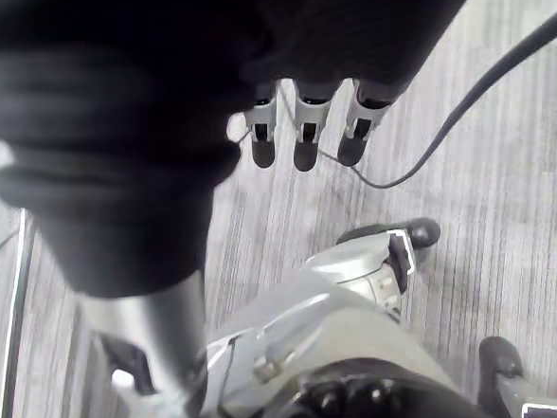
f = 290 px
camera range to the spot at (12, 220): 909 mm
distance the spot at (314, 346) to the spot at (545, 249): 585 mm
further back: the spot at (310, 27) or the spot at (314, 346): the spot at (314, 346)
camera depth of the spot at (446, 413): 110 mm
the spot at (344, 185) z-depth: 658 mm
